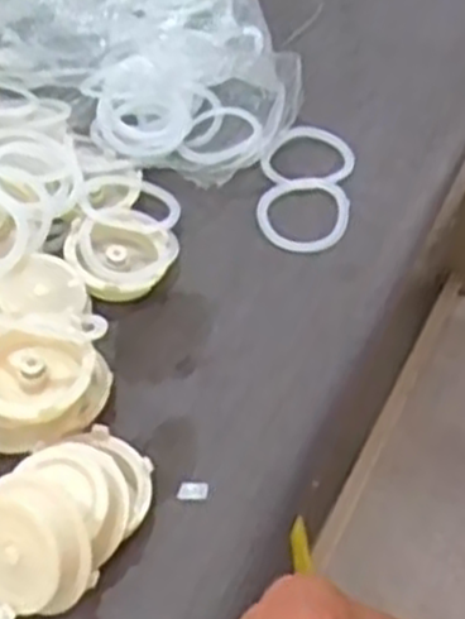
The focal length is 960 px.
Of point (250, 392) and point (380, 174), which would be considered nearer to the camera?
point (250, 392)

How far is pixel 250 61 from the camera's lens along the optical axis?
598 millimetres

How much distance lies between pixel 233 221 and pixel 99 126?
11.1cm

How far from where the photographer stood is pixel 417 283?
1539 mm

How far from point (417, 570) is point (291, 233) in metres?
0.760

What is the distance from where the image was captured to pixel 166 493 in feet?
1.496

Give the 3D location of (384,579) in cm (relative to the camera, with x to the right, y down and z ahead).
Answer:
(18.0, 31.8, 119.4)

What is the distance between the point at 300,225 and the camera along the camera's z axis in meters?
0.579

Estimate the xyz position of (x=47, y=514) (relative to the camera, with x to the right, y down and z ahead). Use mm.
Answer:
(-74, 82, 391)

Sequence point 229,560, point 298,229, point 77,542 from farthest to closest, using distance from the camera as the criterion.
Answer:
point 298,229
point 229,560
point 77,542

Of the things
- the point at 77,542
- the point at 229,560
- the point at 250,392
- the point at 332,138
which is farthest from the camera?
the point at 332,138

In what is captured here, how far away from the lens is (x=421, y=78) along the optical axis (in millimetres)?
703

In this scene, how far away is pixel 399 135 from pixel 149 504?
0.324m

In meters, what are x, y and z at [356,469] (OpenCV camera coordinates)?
(0.162, 0.208, 1.303)

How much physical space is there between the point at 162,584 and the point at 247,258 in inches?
8.22

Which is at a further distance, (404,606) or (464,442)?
(464,442)

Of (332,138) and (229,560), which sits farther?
(332,138)

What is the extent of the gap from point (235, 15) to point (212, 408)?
0.324 m

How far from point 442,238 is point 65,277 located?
1.173 metres

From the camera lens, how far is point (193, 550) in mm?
443

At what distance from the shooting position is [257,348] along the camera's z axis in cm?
52.9

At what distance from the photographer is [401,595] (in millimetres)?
1180

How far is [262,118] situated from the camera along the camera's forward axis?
63.3 cm
